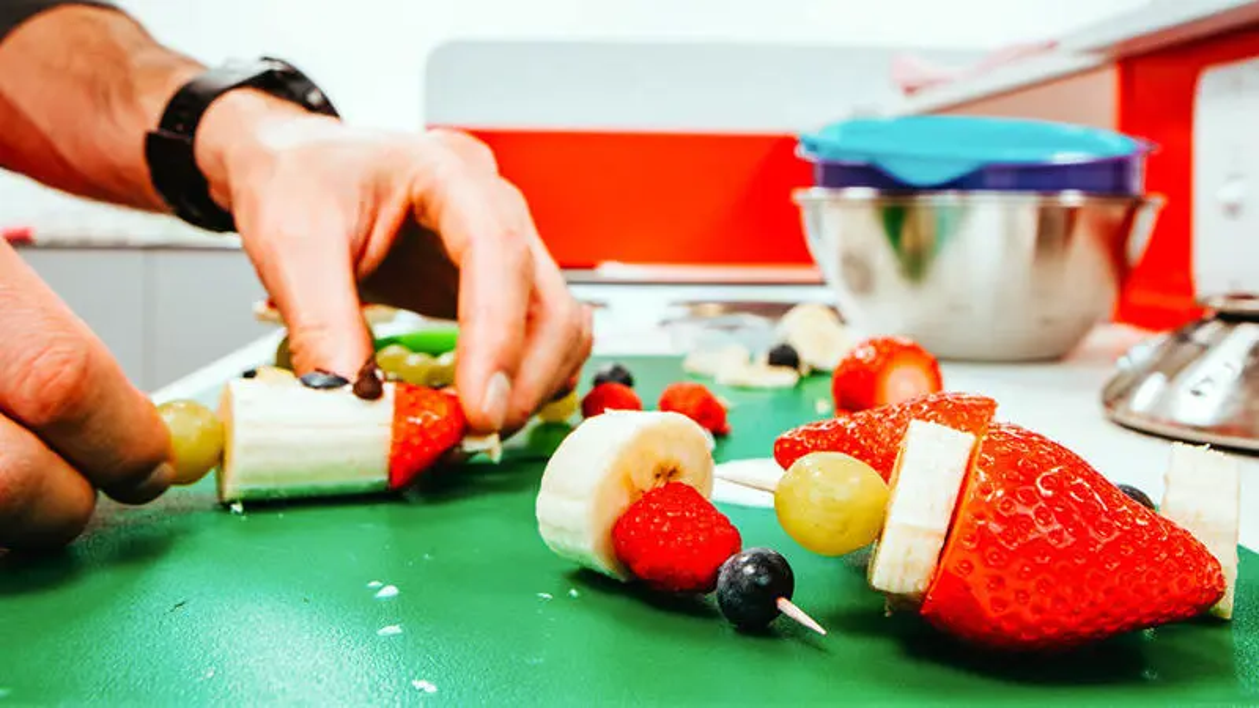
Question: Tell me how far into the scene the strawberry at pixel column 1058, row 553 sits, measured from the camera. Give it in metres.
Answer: 0.317

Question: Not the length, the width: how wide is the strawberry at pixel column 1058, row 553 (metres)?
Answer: 0.032

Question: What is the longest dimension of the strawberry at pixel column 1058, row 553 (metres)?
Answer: 0.045

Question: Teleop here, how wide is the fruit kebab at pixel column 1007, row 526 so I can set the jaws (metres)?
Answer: 0.037

